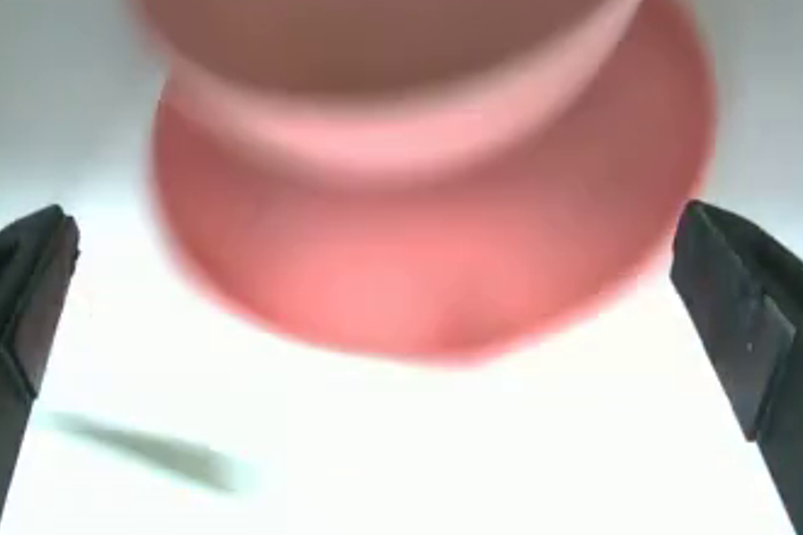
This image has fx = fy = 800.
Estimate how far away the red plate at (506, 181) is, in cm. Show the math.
Real span ≈ 14.6 cm
Opposite edges: (175, 251), (711, 139)
Span in the image = √((711 - 175)² + (251 - 139)²) = 548 px
Distance = focal length × real span / span in the image = 800 × 14.6 / 548 = 21.3 cm
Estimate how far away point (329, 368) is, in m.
0.214
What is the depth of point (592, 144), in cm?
21.1
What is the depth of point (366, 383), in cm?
21.0
